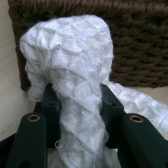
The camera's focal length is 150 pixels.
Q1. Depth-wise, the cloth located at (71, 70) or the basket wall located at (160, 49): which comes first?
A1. the cloth

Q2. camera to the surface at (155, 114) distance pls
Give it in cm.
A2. 10 cm

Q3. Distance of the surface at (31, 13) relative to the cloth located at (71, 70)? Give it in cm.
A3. 4 cm

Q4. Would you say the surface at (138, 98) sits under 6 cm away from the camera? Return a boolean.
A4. false

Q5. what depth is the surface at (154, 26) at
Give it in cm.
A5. 14 cm

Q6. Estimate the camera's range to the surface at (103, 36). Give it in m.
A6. 0.09 m

